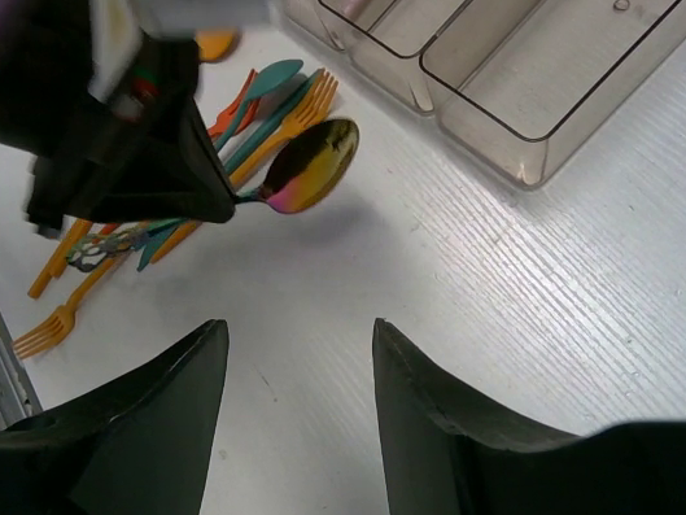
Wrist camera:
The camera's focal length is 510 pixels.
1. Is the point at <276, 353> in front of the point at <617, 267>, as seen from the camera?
no
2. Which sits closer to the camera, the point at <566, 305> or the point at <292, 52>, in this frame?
Closer: the point at <566, 305>
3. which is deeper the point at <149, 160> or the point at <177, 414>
The point at <149, 160> is deeper.
